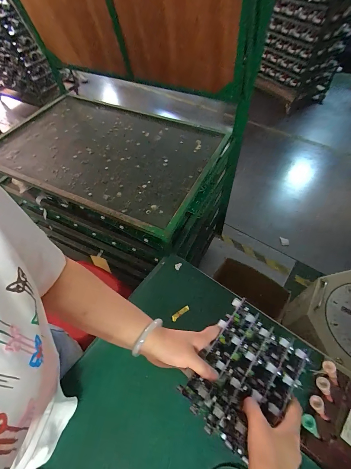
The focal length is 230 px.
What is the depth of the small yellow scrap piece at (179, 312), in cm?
53.6
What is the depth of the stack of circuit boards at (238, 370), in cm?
37.4
